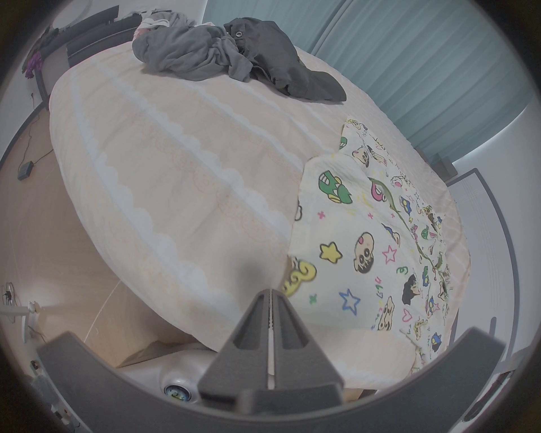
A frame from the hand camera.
[INFO] the spot at pixel (x=265, y=193) depth: 132 mm.
[INFO] straight-line distance the spot at pixel (x=375, y=200) to the spot at pixel (x=265, y=193): 149 mm.
[INFO] the spot at pixel (x=233, y=136) z distance from camera: 144 mm.
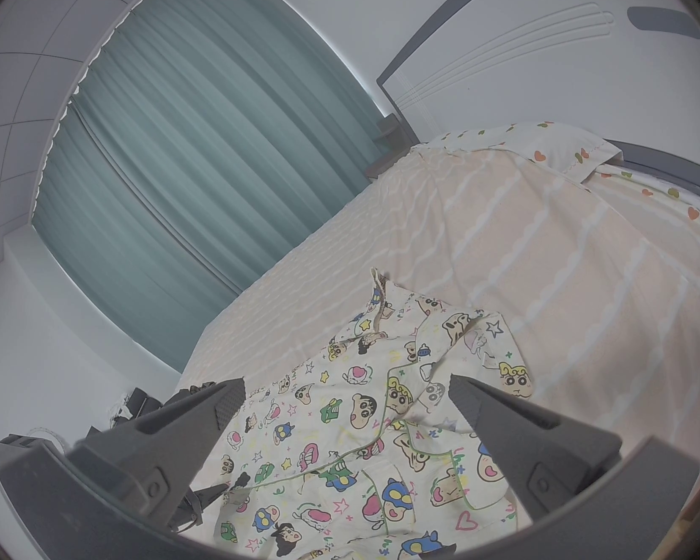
[INFO] the spot at pixel (x=407, y=91) depth: 803 mm.
[INFO] straight-line distance the spot at pixel (x=407, y=91) to the spot at pixel (x=298, y=171): 868 mm.
[INFO] the spot at pixel (x=153, y=345) z distance from camera: 1881 mm.
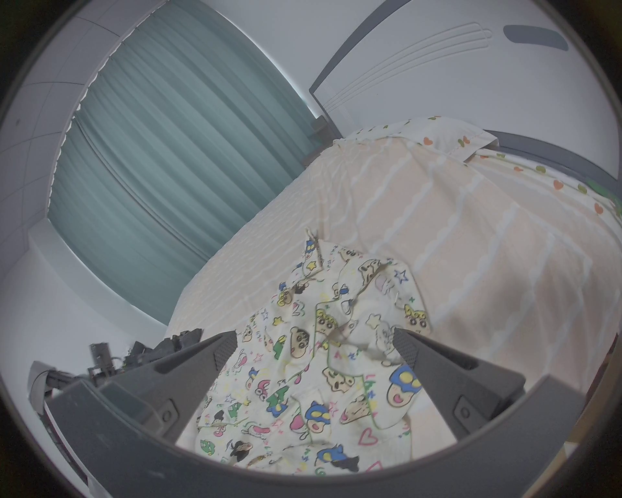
[INFO] the spot at pixel (x=157, y=252) depth: 1462 mm.
[INFO] straight-line distance the spot at pixel (x=157, y=252) to the spot at pixel (x=228, y=134): 1449 mm.
[INFO] the spot at pixel (x=181, y=265) z distance from camera: 1617 mm.
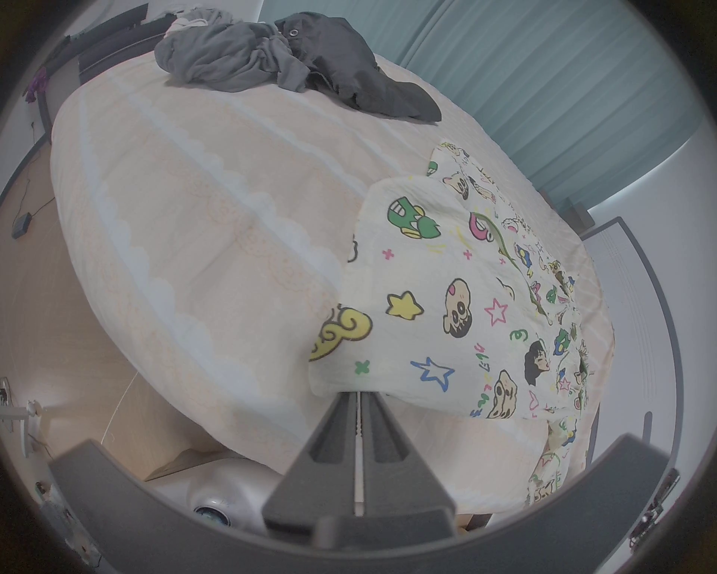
[INFO] the spot at pixel (x=507, y=175) depth: 488 mm.
[INFO] straight-line distance the spot at pixel (x=366, y=166) to the spot at pixel (x=433, y=342): 163 mm.
[INFO] the spot at pixel (x=451, y=167) z distance from camera: 211 mm.
